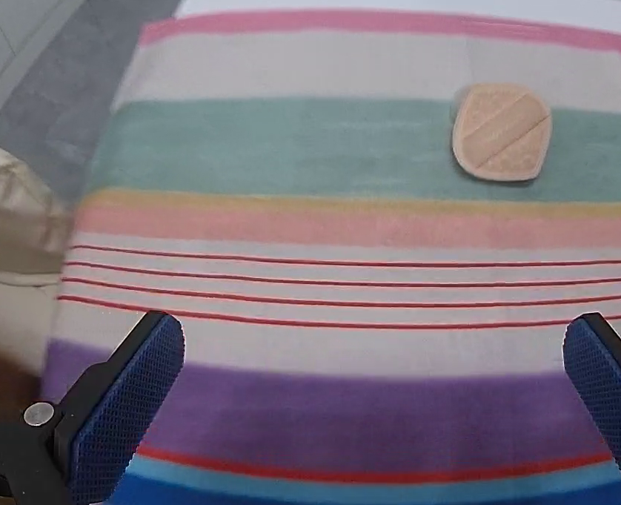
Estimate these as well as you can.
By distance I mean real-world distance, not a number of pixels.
| d(the spot at x=89, y=93, the spot at x=613, y=137) | 114.7 centimeters |
| the spot at x=89, y=93 compared to the spot at x=613, y=137, nearer | the spot at x=613, y=137 |
| the spot at x=225, y=397 range from camera | 23.1 centimeters |
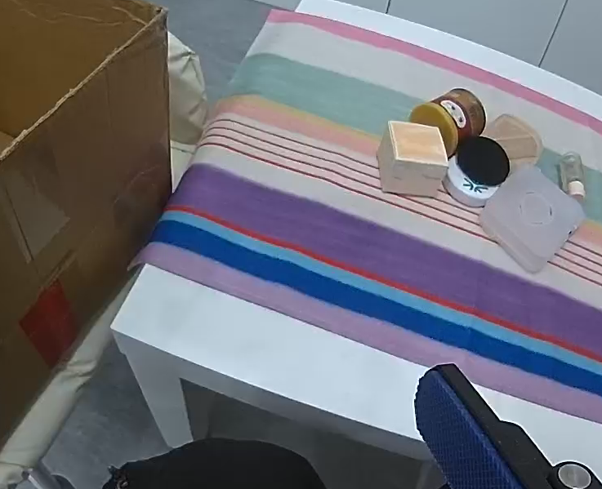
| d(the spot at x=346, y=340, the spot at x=46, y=158) | 24.2 centimeters |
| the spot at x=346, y=340 compared to the spot at x=46, y=158, nearer | the spot at x=46, y=158 |
| the spot at x=537, y=282 range from camera | 42.3 centimeters |
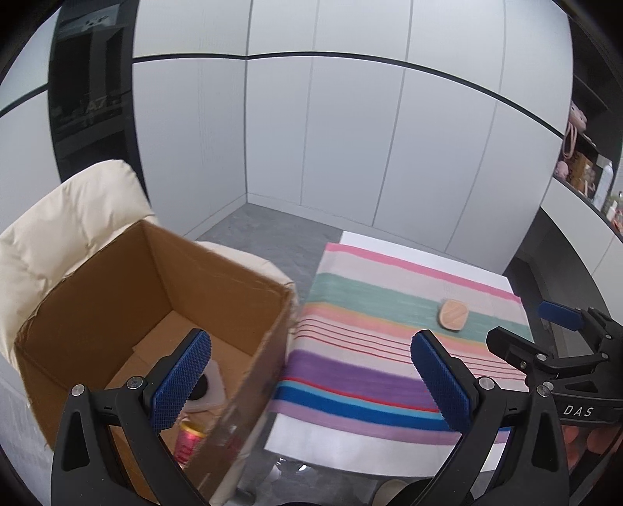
| d(the spot at x=243, y=130, the spot at x=169, y=196) | 65.3 centimeters |
| the spot at x=169, y=196 compared to the spot at x=245, y=308, nearer | the spot at x=245, y=308 |
| the spot at x=470, y=335 range from camera | 40.3 centimeters |
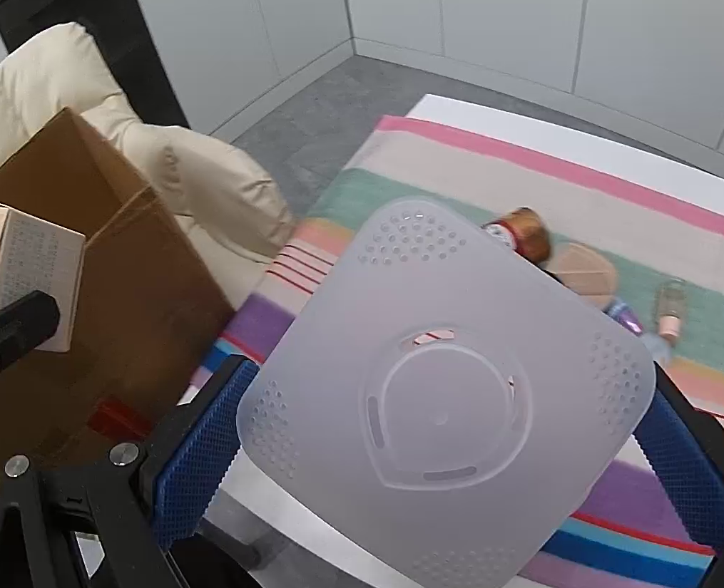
| d(the spot at x=479, y=554, the spot at x=371, y=453) | 3.7 centimeters |
| the spot at x=180, y=35 compared to the spot at x=543, y=464, nearer | the spot at x=543, y=464 |
| the spot at x=479, y=554 range from camera | 9.0 centimeters |
